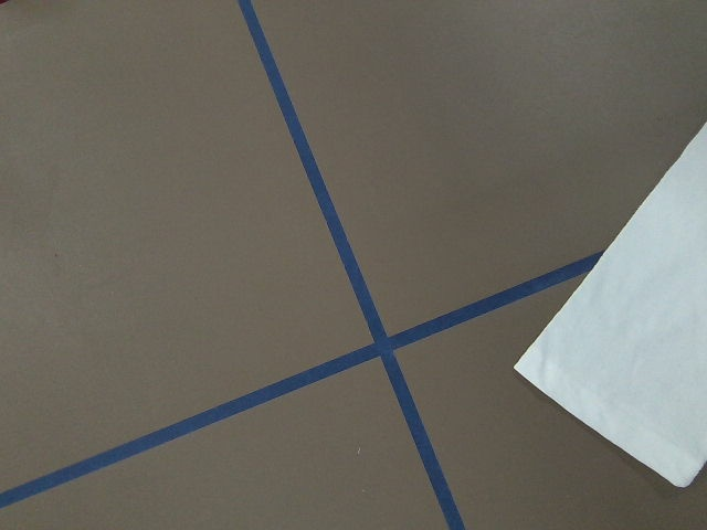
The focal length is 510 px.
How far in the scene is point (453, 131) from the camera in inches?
15.49

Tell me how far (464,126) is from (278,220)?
0.159 meters

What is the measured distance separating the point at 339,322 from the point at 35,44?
1.157 feet

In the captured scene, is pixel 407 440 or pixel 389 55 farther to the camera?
pixel 389 55

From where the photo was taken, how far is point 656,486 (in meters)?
0.337

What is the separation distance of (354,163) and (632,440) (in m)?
0.274

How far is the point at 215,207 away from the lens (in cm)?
39.5

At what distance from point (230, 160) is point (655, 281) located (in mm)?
325

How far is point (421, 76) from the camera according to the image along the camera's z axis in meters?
0.404

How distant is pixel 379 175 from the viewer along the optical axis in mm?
391

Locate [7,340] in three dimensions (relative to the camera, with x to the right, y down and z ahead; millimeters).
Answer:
(-262, 55, 386)

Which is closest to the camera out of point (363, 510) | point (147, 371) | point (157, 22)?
point (363, 510)

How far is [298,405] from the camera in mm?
363

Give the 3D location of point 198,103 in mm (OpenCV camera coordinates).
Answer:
(-125, -132, 413)

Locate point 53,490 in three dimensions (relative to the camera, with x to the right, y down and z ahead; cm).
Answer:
(-21.4, 15.9, 36.3)

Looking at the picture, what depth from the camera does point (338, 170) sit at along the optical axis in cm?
39.4

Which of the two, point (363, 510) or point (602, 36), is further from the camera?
point (602, 36)

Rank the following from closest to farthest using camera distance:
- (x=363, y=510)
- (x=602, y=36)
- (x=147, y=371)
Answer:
(x=363, y=510) → (x=147, y=371) → (x=602, y=36)

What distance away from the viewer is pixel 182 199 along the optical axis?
0.398 metres

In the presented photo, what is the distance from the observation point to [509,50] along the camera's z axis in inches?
15.88

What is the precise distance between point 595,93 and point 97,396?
0.436 m

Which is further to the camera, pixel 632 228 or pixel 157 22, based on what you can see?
pixel 157 22
